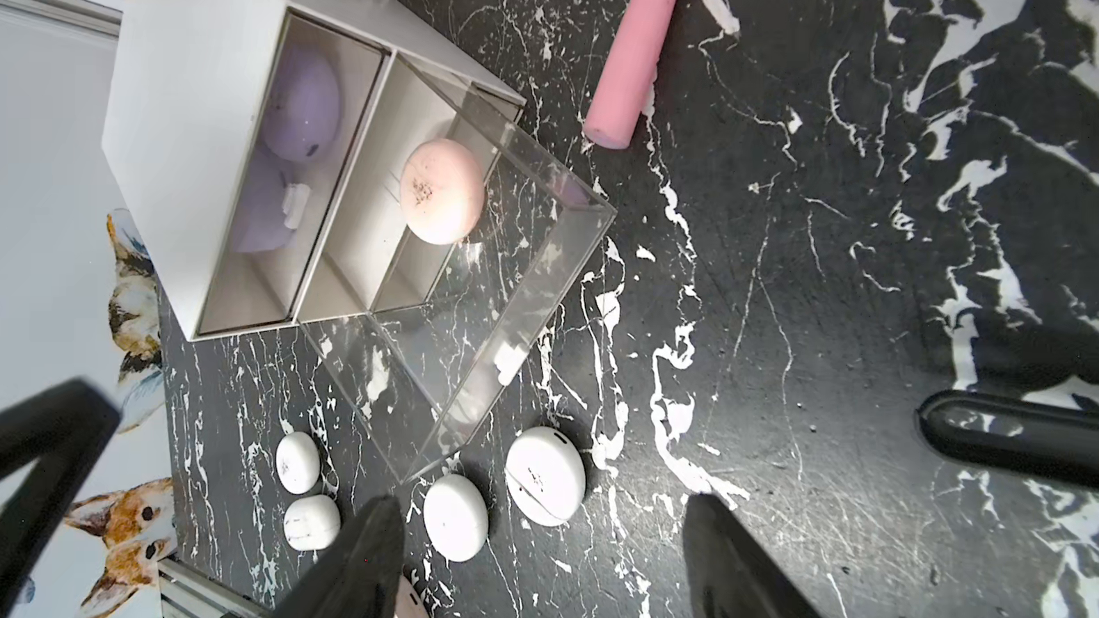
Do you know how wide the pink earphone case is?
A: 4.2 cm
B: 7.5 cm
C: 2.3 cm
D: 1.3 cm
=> A
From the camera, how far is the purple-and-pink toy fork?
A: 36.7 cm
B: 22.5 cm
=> B
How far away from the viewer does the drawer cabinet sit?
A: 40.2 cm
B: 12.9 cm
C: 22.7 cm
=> C
